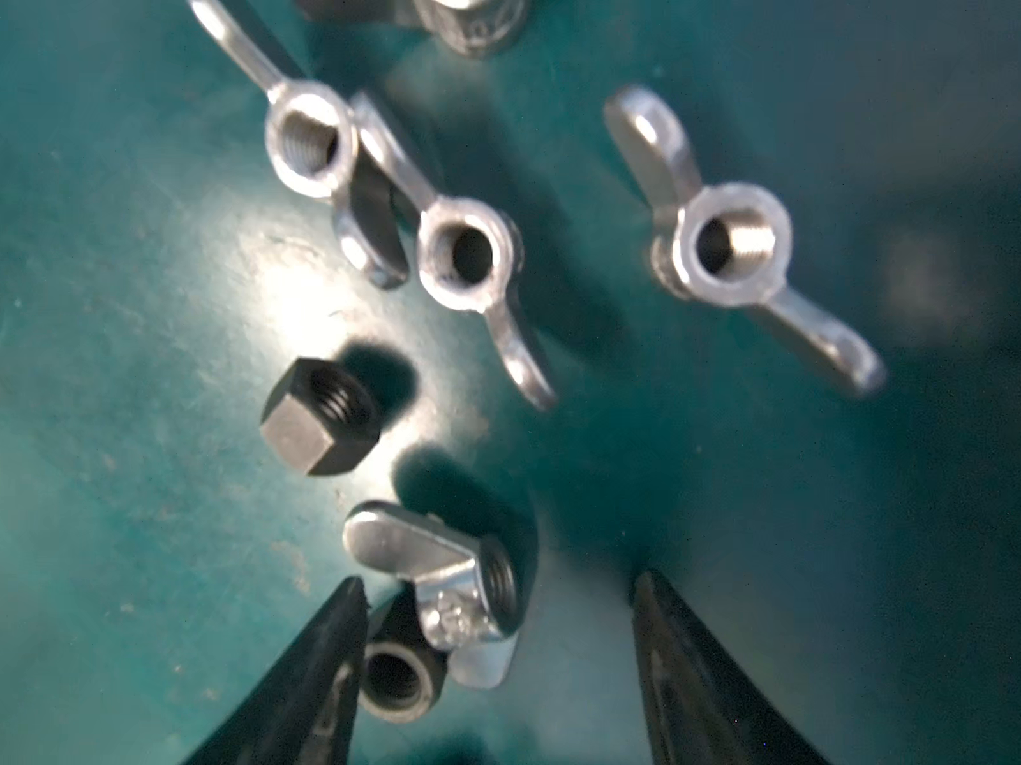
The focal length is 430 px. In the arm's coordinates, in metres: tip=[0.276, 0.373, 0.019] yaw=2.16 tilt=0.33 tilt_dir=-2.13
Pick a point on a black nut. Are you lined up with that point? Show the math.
Black nut: at (319, 415)
Going straight down, the gripper lands at: (488, 612)
Error right in the image ≈ -0.030 m
Error up in the image ≈ 0.044 m
Image right, in the arm's axes = (cos(yaw), sin(yaw)) = (cos(2.16), sin(2.16)) = (-0.556, 0.831)
Image up, in the arm's axes = (-sin(yaw), cos(yaw)) = (-0.831, -0.556)
Move = error right * image right + error up * image up = -0.030 * (-0.556, 0.831) + 0.044 * (-0.831, -0.556) = (-0.020, -0.049) m
New position = tip + move = (0.276, 0.373) + (-0.020, -0.049) = (0.256, 0.324) m
Length of the move = sqrt((-0.020)^2 + (-0.049)^2) = 0.053 m
Lined up (within 0.02 m)? 0.053 >= 0.02, so no
